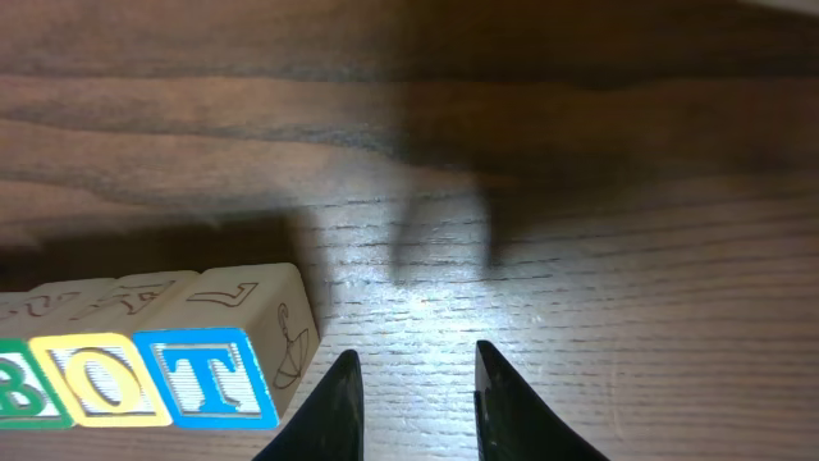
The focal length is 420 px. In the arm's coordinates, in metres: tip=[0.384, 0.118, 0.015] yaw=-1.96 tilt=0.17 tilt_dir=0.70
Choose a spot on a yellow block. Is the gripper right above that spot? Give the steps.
Yellow block: at (92, 364)
Spot straight below the gripper: (419, 320)
Gap right in the picture: about -0.077 m
Gap up in the picture: about -0.001 m
Picture right, in the arm's axes = (cos(yaw), sin(yaw)) = (cos(-1.96), sin(-1.96)) = (-0.379, -0.925)
Picture up, in the arm's axes = (-sin(yaw), cos(yaw)) = (0.925, -0.379)
Move = gap right * picture right + gap up * picture up = -0.077 * (-0.379, -0.925) + (-0.001) * (0.925, -0.379) = (0.028, 0.072) m
Target = tip + move = (0.384, 0.118) + (0.028, 0.072) = (0.412, 0.190) m
Distance to move = sqrt(0.028^2 + 0.072^2) = 0.077 m
Lined up (within 0.02 m)? 0.077 >= 0.02, so no
